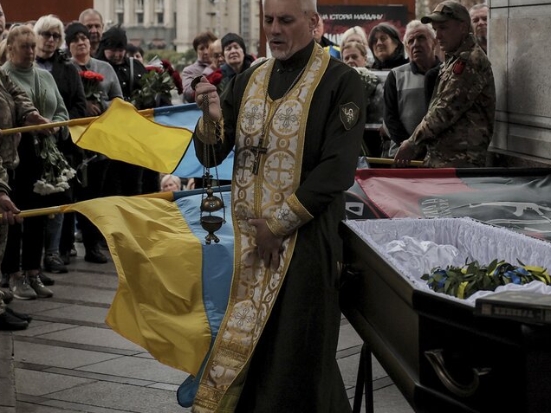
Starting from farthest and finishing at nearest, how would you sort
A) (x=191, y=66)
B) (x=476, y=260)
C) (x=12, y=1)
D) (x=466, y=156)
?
(x=12, y=1), (x=191, y=66), (x=466, y=156), (x=476, y=260)

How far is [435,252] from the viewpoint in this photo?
14.5ft

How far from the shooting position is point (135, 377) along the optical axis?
7.28m

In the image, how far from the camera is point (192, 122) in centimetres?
836

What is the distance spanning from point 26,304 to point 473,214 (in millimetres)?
4470

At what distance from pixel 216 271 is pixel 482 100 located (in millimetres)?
3398

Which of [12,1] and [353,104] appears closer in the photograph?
[353,104]

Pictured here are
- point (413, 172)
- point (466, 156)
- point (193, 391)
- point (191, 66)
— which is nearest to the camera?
point (193, 391)

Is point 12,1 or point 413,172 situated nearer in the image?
point 413,172

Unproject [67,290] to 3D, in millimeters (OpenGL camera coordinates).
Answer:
(-1740, -703, -10289)

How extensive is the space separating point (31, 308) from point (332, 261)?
5.09 m

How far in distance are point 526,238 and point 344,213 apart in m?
1.01

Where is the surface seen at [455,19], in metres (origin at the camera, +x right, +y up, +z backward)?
(1.16, 1.21, -8.02)

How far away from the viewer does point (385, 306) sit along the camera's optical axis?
3.89 m

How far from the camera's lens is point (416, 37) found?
29.7 ft

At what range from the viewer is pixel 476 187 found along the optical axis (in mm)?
6679

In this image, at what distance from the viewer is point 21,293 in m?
9.90

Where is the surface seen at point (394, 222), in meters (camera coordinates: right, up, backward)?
(0.45, -0.06, -4.72)

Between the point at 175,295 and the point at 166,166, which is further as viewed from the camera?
the point at 166,166

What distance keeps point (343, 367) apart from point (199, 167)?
1600 mm

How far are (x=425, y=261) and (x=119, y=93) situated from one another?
7.54 metres

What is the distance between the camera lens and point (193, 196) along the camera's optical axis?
5.99m

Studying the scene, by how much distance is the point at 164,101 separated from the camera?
12.3 m
